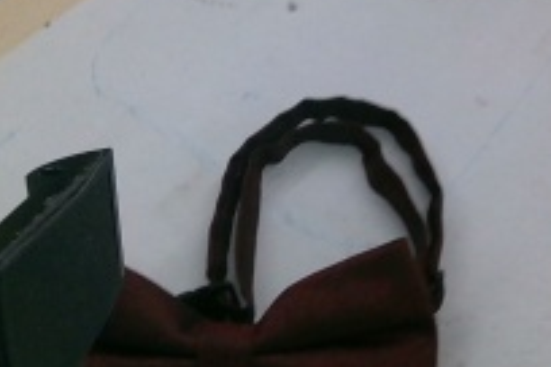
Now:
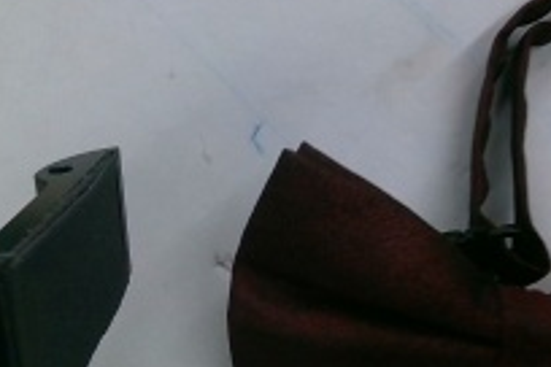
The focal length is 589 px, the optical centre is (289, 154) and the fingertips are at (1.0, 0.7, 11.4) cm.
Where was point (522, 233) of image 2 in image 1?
[226, 286]
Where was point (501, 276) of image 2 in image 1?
[207, 315]
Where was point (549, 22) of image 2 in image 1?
[272, 145]
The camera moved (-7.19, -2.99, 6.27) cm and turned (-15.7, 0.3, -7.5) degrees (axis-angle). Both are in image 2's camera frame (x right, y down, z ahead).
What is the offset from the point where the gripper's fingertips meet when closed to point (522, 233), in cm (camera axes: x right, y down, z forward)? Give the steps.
In image 1: (226, 286)
Lens distortion: small
Corrected for the turn = (226, 286) rotated by (15.7, -0.3, 7.5) degrees = (218, 114)
Disparity in x = 218 − 522 = -304 px
Pixels from centre = 218 − 289 = -71 px
Depth = (focal length × move right − pixels from centre × move ahead) / disparity = (589 × (-7.19) − (-71) × 6.27) / (-304) = (-4234.91 − (-445.17)) / (-304) = -3789.74 / (-304) = 12.5 cm
Right of the camera = (x − centre x) × depth / focal length = (522 − 289) × 12.5 / 589 = 4.9 cm
Down from the camera = (y − centre y) × depth / focal length = (233 − 154) × 12.5 / 589 = 1.7 cm
From the fingertips = (right, down, depth) − fingertips = (4.9, 1.7, 12.5) − (1.0, 0.7, 11.4) = (3.9, 1.0, 1.1) cm
Would closing now pinch that exact spot? maybe
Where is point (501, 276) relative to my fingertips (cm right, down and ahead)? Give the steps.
In image 1: (207, 315)
Lens distortion: small
Corrected for the turn = (207, 315) rotated by (15.7, -0.3, 7.5) degrees = (197, 139)
Disparity in x = 197 − 501 = -304 px
Pixels from centre = 197 − 289 = -92 px
Depth = (focal length × move right − pixels from centre × move ahead) / disparity = (589 × (-7.19) − (-92) × 6.27) / (-304) = (-4234.91 − (-576.84)) / (-304) = -3658.07 / (-304) = 12.0 cm
Right of the camera = (x − centre x) × depth / focal length = (501 − 289) × 12.0 / 589 = 4.3 cm
Down from the camera = (y − centre y) × depth / focal length = (276 − 154) × 12.0 / 589 = 2.5 cm
From the fingertips = (right, down, depth) − fingertips = (4.3, 2.5, 12.0) − (1.0, 0.7, 11.4) = (3.3, 1.8, 0.6) cm
Would closing now pinch that exact spot? no
